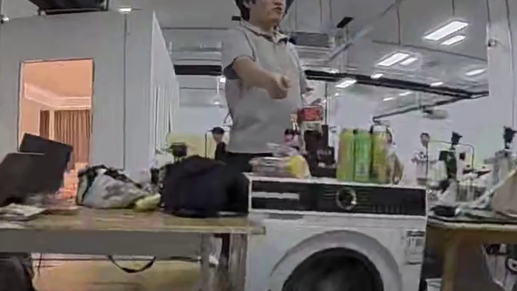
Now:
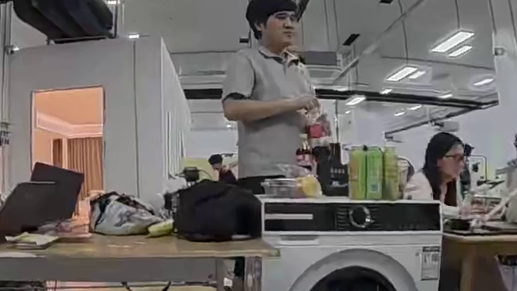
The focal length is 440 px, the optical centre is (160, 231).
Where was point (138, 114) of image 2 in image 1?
[127, 88]
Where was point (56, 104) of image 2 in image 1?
[45, 76]
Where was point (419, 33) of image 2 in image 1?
[413, 20]
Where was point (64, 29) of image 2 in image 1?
[56, 1]
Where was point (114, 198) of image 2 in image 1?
[102, 171]
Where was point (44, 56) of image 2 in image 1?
[34, 27]
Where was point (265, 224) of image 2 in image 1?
[251, 201]
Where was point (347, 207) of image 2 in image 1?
[334, 188]
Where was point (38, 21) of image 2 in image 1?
out of view
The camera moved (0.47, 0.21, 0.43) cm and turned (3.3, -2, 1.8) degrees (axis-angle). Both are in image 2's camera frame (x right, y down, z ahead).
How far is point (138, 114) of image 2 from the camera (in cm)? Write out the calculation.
Same point in image 1: (127, 88)
Lens distortion: small
Corrected for the turn = (127, 88) rotated by (-3.3, 2, -1.8) degrees = (139, 117)
Disparity in y = 117 - 114 = 3 px, too small to triangulate
Estimated depth ≈ 616.4 cm
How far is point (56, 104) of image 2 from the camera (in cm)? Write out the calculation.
Same point in image 1: (45, 76)
Lens distortion: too large to triangulate
Estimated depth ≈ 648.1 cm
